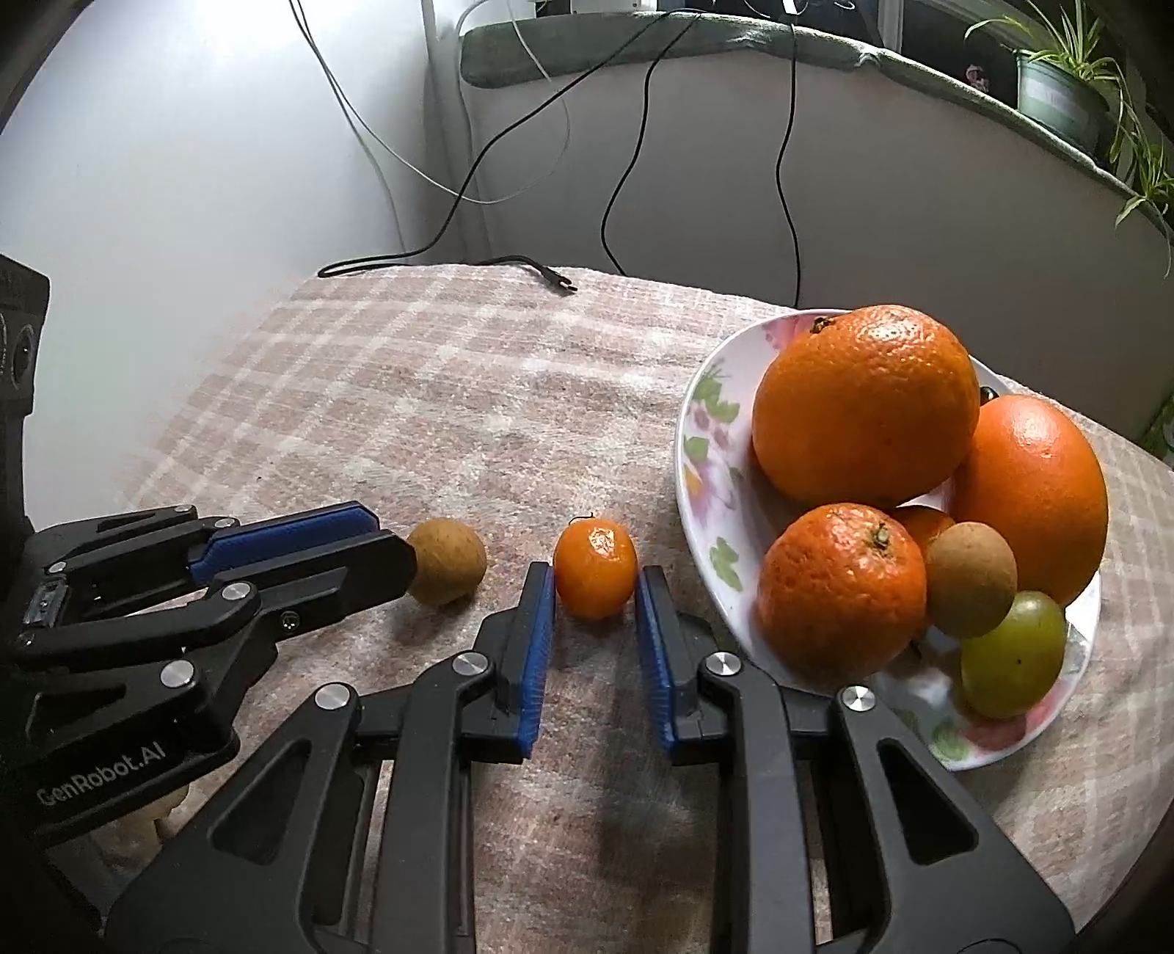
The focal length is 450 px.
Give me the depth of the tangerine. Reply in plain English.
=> The range from the camera to the tangerine is 0.075 meters.
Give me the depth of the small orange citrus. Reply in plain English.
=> The range from the camera to the small orange citrus is 0.117 meters.
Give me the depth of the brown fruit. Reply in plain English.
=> The range from the camera to the brown fruit is 0.121 meters.
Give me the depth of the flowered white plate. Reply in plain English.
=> The range from the camera to the flowered white plate is 0.129 meters.
